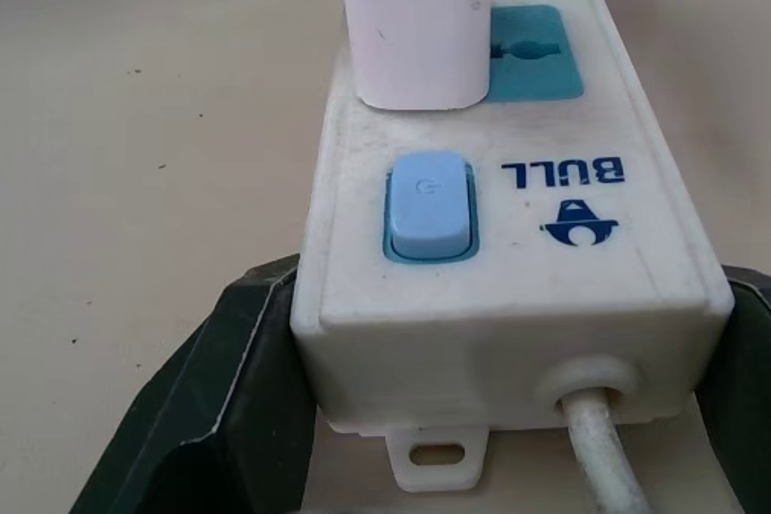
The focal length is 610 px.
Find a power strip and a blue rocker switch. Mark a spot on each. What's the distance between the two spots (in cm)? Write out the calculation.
Power strip: at (582, 279), depth ≈ 7.4 cm
Blue rocker switch: at (430, 211), depth ≈ 7.8 cm
Offset in the image plane ≈ 2.1 cm
Depth offset = 7.8 - 7.4 = 0.4 cm
Total distance = √(offset in the image plane² + depth offset²) = √(2.1² + 0.4²) = 2.1 cm
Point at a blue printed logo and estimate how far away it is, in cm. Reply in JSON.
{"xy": [575, 214], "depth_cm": 8.1}
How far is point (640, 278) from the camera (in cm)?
7.4
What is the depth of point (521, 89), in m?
0.100
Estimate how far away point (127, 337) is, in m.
0.110
